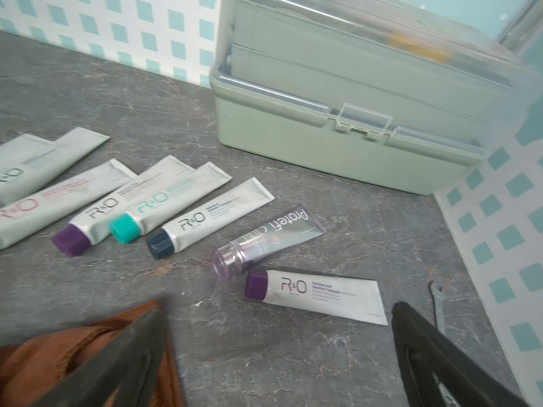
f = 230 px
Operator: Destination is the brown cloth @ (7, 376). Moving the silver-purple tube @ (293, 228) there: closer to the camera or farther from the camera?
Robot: closer
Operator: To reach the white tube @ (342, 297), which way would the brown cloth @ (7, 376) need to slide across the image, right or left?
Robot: right
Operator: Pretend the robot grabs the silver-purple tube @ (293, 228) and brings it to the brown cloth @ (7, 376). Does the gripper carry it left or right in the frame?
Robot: left
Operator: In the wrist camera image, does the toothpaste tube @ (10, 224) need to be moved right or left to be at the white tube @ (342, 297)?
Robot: right
